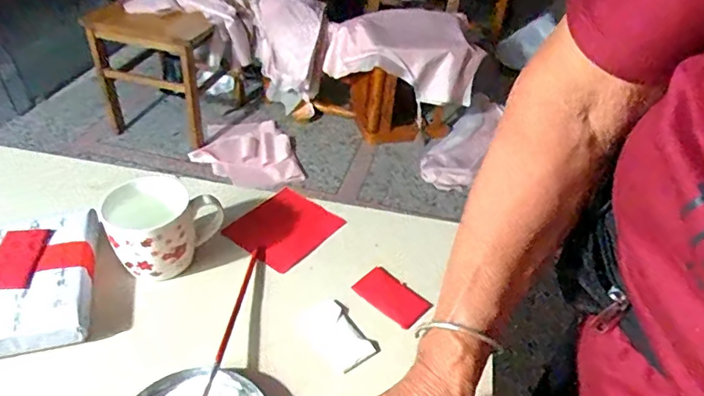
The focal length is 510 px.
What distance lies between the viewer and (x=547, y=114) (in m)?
0.33

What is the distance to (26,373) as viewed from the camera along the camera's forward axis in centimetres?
44.1

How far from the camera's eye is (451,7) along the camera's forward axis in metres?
2.10

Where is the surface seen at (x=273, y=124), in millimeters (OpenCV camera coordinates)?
(-296, -274, 1928)

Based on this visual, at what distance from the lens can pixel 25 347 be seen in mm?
440

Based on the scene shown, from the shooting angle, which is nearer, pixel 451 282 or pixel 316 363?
pixel 451 282

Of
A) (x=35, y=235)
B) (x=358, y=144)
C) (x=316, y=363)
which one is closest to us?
(x=316, y=363)

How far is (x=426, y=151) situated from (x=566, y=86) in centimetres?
152.2

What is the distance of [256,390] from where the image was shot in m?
0.43

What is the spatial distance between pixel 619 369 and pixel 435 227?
0.29 meters

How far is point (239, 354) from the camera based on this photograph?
1.510 feet

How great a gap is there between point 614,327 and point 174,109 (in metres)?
1.75

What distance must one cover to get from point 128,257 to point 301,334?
184 mm

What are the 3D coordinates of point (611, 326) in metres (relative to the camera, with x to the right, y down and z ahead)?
(0.177, 0.088, 0.343)

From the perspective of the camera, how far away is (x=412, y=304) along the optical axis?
1.692ft

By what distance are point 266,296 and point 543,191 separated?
29.3cm

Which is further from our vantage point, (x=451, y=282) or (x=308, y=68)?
(x=308, y=68)

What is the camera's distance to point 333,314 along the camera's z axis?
1.640ft

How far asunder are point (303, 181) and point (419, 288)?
48.64 inches

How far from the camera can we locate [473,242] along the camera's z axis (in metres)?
0.35

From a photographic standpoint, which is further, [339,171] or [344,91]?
[344,91]

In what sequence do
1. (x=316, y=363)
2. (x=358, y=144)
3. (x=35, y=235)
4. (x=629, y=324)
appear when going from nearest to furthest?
(x=629, y=324) < (x=316, y=363) < (x=35, y=235) < (x=358, y=144)

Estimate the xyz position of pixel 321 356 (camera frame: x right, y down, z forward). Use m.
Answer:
(-0.028, 0.147, 0.464)
